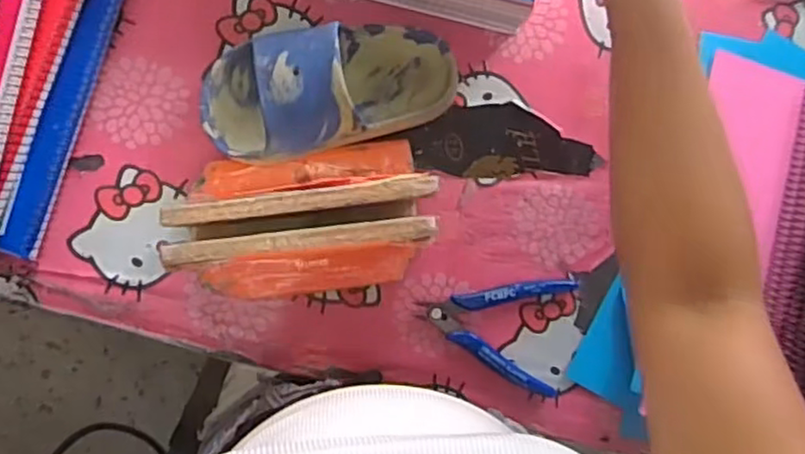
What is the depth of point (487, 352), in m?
0.494
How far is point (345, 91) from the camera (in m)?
0.428
